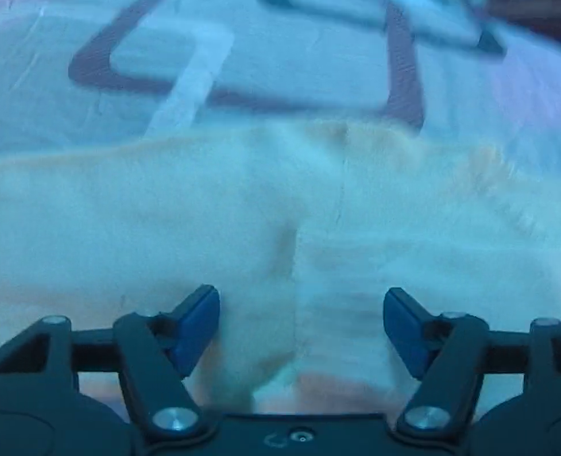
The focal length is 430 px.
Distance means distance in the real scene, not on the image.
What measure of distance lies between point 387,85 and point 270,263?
0.181m

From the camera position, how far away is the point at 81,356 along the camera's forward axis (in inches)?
3.55

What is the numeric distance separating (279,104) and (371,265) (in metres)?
0.130

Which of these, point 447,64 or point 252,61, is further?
point 447,64

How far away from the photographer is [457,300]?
181 millimetres

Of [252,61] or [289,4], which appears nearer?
[252,61]

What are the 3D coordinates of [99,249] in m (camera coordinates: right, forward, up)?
(-0.083, 0.184, -0.011)

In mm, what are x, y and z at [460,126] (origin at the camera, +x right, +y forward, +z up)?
(127, 277, 71)

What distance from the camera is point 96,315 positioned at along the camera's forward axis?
0.164m

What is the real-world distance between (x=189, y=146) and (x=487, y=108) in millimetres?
227

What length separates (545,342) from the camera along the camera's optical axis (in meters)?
0.082

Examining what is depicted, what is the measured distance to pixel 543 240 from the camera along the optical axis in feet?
0.697

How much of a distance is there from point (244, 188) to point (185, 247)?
46mm

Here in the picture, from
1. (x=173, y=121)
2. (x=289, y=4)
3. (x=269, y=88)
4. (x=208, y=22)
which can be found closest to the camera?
(x=173, y=121)

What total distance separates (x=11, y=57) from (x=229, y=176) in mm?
220

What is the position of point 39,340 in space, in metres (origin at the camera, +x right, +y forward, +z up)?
(-0.057, 0.087, -0.027)

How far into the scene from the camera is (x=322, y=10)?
36.2 centimetres

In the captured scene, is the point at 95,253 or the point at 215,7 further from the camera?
the point at 215,7

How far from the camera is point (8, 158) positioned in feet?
0.685

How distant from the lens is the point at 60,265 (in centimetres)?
17.5

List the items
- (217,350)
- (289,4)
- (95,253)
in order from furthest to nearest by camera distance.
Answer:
(289,4), (95,253), (217,350)

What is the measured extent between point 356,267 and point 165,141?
127 millimetres

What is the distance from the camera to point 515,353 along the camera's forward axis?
0.285 ft
